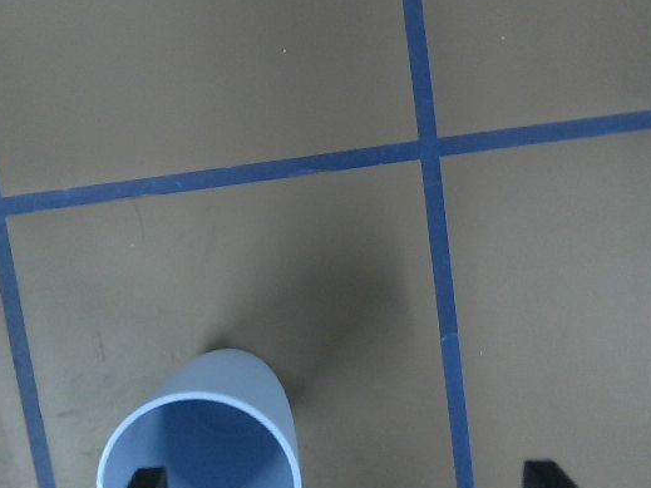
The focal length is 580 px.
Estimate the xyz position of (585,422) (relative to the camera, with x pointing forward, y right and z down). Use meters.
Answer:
(0.329, 0.145, 0.100)

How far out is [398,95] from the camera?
12.12 inches

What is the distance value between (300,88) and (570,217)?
15.8cm

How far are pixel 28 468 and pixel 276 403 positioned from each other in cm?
17.4

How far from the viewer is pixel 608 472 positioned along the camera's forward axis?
13.08 inches

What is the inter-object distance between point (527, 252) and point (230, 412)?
0.600 feet

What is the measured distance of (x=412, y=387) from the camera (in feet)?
1.060

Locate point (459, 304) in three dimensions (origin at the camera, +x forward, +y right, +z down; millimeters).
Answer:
(320, 73, 33)

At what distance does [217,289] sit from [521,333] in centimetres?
16.7

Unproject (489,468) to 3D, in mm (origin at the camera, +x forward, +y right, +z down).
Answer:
(329, 93, 127)

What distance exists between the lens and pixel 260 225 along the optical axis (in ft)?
1.021

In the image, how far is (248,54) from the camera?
303 millimetres

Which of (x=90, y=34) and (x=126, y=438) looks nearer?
(x=126, y=438)

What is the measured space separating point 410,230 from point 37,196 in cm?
20.0

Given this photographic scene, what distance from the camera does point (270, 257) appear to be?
1.027ft

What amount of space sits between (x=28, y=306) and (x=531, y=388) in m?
0.280

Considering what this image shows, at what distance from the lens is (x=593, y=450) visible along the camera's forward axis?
331 millimetres

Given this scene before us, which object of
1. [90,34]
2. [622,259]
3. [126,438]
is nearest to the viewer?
[126,438]

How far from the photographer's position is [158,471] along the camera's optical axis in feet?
0.453

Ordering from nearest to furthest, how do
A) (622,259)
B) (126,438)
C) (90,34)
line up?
(126,438) → (90,34) → (622,259)

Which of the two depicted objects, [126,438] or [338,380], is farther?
[338,380]

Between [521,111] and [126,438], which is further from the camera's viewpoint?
[521,111]

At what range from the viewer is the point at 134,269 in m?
0.311
